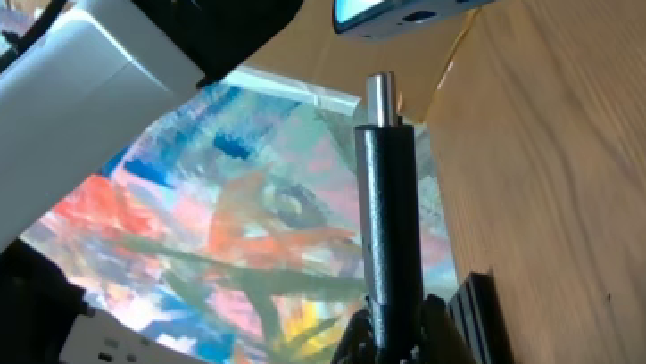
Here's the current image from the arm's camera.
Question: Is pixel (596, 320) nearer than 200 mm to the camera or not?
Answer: no

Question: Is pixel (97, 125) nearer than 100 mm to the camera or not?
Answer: no

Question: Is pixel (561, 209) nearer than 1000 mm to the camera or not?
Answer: yes

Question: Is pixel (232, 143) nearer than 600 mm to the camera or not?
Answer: no

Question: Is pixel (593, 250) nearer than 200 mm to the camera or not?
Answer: no

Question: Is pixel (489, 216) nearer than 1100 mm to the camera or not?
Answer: yes

